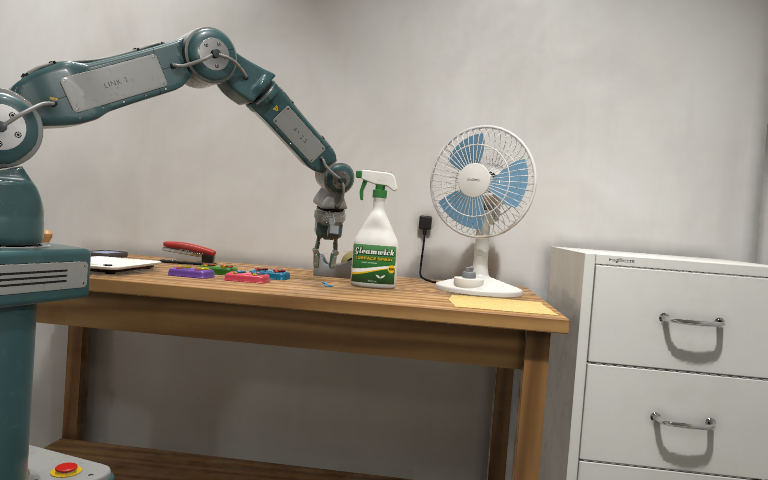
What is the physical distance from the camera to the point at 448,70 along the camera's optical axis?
171.2 centimetres

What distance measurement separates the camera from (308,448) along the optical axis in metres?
1.780

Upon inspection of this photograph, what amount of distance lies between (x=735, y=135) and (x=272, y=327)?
4.384 feet

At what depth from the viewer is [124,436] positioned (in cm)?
184.0

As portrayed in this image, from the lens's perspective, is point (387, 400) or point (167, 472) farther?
point (387, 400)

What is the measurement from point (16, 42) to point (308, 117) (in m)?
0.946

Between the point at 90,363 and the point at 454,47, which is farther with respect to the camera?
the point at 90,363

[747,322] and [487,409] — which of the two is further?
[487,409]

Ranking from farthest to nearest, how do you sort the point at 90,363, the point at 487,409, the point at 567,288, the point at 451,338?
the point at 90,363
the point at 487,409
the point at 567,288
the point at 451,338

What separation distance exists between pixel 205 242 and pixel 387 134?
630mm

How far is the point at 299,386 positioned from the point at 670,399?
1001 millimetres

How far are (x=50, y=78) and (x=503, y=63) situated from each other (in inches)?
46.35

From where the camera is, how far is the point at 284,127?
1.198 meters

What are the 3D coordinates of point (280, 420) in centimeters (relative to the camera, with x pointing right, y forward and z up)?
(-30.7, 178.7, -53.6)

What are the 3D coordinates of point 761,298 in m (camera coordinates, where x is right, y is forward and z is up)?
(0.773, 1.231, -0.120)

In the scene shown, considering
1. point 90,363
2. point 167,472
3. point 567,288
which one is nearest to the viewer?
point 567,288

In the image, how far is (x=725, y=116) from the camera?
1.637m

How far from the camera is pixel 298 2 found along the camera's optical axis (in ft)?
5.752

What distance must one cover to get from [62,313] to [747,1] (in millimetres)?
1871

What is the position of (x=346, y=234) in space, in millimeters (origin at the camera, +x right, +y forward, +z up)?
(-109, 1754, 16)

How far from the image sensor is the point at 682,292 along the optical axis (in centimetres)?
124.7

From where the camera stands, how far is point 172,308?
1.228 m

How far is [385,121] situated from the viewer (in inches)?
68.28
